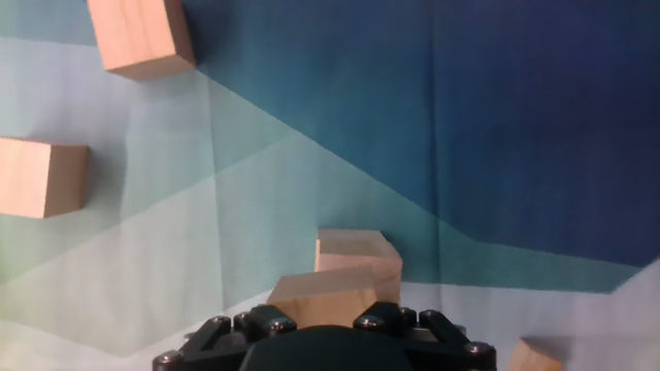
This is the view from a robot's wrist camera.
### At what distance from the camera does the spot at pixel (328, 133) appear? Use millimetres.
456 mm

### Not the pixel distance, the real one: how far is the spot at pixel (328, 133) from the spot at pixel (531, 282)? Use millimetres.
248 mm

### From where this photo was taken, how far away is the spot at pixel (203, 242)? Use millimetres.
455 mm

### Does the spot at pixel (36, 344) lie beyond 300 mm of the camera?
yes

